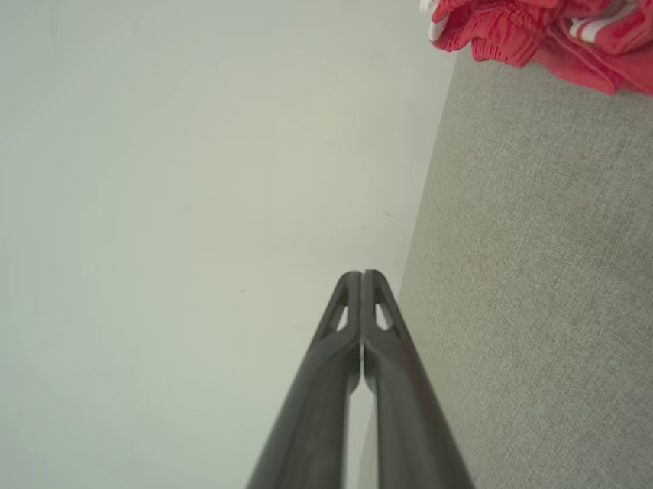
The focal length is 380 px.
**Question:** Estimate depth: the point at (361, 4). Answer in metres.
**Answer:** 0.539

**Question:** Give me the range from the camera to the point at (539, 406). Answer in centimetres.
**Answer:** 18.9

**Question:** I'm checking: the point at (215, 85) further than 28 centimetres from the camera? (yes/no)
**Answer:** Yes.

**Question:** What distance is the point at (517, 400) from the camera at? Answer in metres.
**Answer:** 0.210

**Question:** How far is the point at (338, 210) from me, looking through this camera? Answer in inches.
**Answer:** 23.7

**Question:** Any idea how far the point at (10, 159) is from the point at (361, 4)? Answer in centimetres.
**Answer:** 52.0

